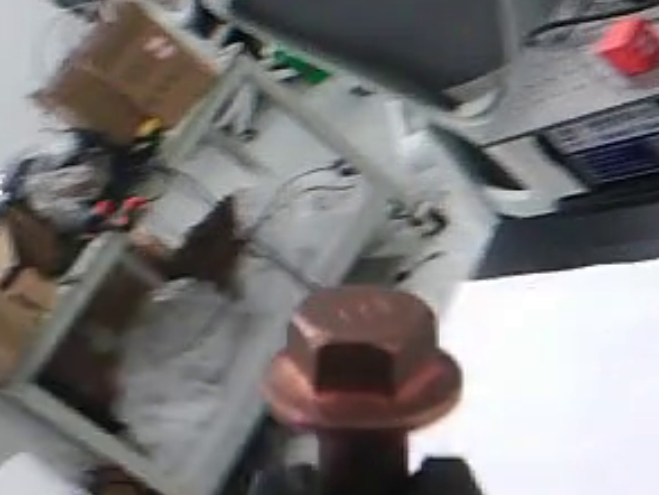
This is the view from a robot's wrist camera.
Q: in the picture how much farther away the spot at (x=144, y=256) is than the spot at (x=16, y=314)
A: 0.68 m
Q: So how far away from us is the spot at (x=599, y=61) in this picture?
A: 0.92 m
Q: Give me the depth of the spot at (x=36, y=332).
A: 2.81 m
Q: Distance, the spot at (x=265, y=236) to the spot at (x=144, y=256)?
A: 0.39 m
